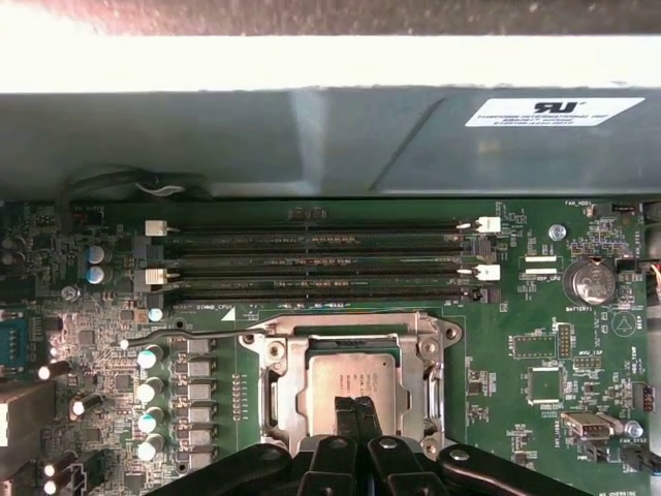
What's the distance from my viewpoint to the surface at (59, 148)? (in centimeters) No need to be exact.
12 cm
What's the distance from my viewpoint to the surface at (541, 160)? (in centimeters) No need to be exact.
13 cm
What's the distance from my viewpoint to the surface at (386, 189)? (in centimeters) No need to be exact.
18 cm
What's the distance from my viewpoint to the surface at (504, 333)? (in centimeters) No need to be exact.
19 cm
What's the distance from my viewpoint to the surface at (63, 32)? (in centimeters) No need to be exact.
4 cm
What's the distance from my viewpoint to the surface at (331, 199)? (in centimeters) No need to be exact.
19 cm
